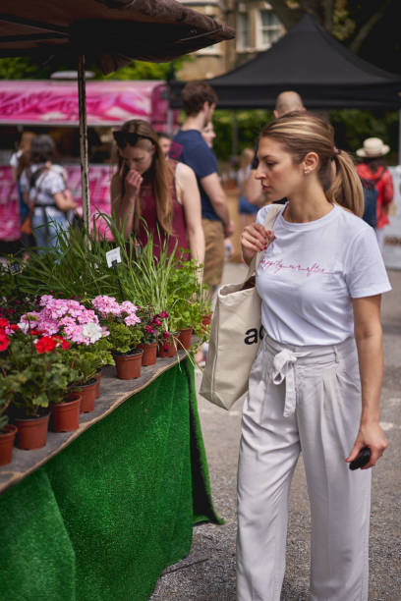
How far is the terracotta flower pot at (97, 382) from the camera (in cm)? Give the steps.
Endpoints: (98, 369), (96, 400)
Physical size ≈ 10.0 cm
Size in the image = √((98 - 96)² + (400 - 369)²) = 31 px
Focal length ≈ 810 px
Distance = focal length · physical size / size in the image = 810 · 10.0 / 31 = 261.3 cm
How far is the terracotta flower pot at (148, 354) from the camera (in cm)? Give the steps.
Endpoints: (149, 343), (149, 366)
Physical size ≈ 8.8 cm
Size in the image = 366 - 343 = 23 px
Distance = focal length · physical size / size in the image = 810 · 8.8 / 23 = 309.9 cm
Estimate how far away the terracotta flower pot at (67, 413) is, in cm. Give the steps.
Endpoints: (71, 393), (71, 432)
Physical size ≈ 11.2 cm
Size in the image = 432 - 393 = 39 px
Distance = focal length · physical size / size in the image = 810 · 11.2 / 39 = 232.6 cm
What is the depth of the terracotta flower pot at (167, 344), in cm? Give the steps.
Endpoints: (167, 333), (167, 357)
Physical size ≈ 10.0 cm
Size in the image = 357 - 333 = 24 px
Distance = focal length · physical size / size in the image = 810 · 10.0 / 24 = 337.5 cm
